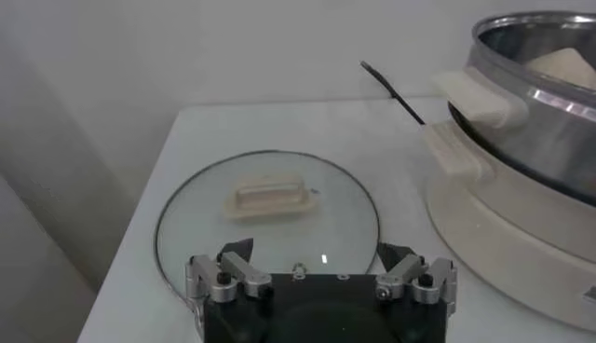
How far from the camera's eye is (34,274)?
2.001 ft

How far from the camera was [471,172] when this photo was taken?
27.4cm

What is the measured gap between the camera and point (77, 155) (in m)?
0.656

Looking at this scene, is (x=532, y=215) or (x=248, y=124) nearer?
(x=532, y=215)

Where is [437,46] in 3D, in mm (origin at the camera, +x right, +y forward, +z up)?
(269, 594, 247)

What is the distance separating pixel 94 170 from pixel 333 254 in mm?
611

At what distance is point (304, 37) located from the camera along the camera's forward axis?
557mm

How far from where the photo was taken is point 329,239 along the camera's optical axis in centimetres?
36.2

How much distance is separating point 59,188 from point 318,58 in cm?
65.9

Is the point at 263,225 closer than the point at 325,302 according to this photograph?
No

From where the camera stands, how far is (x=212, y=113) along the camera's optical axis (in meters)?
0.596

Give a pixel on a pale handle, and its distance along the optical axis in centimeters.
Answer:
(267, 198), 36.3 centimeters

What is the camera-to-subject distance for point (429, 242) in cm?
36.6

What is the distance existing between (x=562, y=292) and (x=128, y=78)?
27.24 inches

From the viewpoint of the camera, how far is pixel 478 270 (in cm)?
31.9

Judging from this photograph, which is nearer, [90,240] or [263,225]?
[263,225]

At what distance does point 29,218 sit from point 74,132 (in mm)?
189

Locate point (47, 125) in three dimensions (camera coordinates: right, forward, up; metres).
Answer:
(-0.506, 0.609, 0.095)
